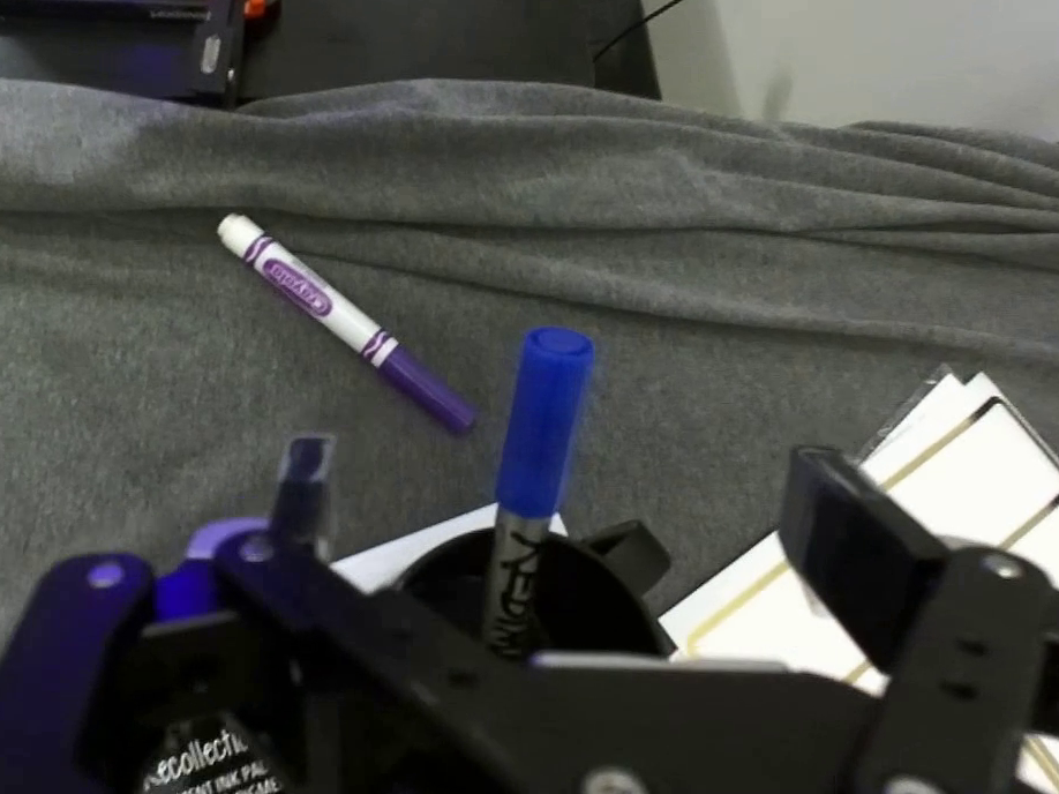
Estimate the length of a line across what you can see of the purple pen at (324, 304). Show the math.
Real size ≈ 13.7 cm
Edges: (223, 221), (470, 423)
Size in the image = √((470 - 223)² + (423 - 221)²) = 319 px
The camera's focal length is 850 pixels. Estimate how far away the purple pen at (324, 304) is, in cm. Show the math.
Depth = focal length × real size / size in the image = 850 × 13.7 / 319 = 36.5 cm
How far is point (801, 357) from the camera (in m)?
0.400
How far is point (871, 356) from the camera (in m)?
0.407
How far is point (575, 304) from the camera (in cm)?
39.1
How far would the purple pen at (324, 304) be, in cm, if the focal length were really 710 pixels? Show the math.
Depth = focal length × real size / size in the image = 710 × 13.7 / 319 = 30.5 cm
